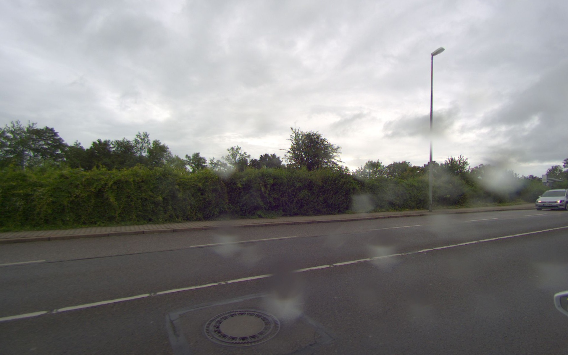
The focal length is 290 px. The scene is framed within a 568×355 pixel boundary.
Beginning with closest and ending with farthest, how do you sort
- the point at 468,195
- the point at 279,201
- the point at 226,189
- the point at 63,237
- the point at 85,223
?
the point at 63,237, the point at 85,223, the point at 226,189, the point at 279,201, the point at 468,195

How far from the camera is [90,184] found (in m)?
10.7

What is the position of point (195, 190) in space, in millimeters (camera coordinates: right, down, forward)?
(-3949, 458, 12658)

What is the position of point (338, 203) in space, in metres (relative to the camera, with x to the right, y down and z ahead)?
(2.96, 1.31, 16.44)

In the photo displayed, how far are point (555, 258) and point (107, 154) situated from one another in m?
77.1

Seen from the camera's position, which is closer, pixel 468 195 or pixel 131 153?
pixel 468 195

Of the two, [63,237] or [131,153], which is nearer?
[63,237]

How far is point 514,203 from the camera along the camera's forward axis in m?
26.0

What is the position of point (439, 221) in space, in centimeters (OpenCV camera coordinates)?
(643, 169, 1219)

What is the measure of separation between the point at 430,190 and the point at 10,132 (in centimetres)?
7261

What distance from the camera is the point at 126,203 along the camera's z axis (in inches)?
438

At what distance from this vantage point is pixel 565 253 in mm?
6363

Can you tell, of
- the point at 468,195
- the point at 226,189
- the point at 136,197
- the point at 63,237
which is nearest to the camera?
the point at 63,237

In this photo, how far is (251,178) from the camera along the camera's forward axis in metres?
13.6

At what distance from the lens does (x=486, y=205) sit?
76.9ft

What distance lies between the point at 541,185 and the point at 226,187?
39.1m

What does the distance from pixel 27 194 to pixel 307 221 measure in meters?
10.2

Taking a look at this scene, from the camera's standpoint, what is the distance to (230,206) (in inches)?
515

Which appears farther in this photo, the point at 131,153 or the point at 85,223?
the point at 131,153

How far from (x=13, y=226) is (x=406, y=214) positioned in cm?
1698

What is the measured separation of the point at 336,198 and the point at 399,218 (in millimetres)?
3721

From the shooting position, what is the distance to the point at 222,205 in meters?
12.7

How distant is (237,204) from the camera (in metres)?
13.4
